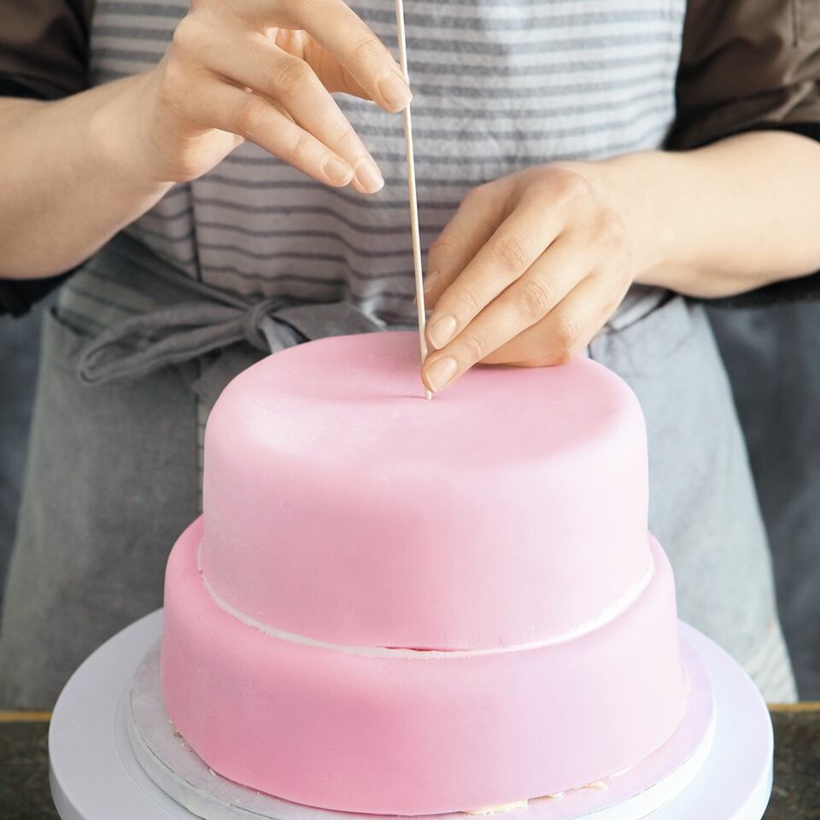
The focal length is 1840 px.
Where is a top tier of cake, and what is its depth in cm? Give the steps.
Pixel: (424, 500)
Endpoints: (206, 489), (643, 510)
Size in pixels = sqrt((643 - 206)**2 + (510 - 489)**2) = 438 px
Real size ~ 20.6 cm
Distance from the camera = focal length * real size / size in pixels = 1840 * 20.6 / 438 = 86.5 cm
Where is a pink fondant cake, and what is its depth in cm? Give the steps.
Pixel: (422, 585)
Endpoints: (166, 581), (674, 594)
Size in pixels = sqrt((674 - 166)**2 + (594 - 581)**2) = 508 px
Real size ~ 23.9 cm
Distance from the camera = focal length * real size / size in pixels = 1840 * 23.9 / 508 = 86.6 cm
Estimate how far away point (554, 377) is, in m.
0.956
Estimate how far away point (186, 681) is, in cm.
90.4
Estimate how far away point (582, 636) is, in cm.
87.0
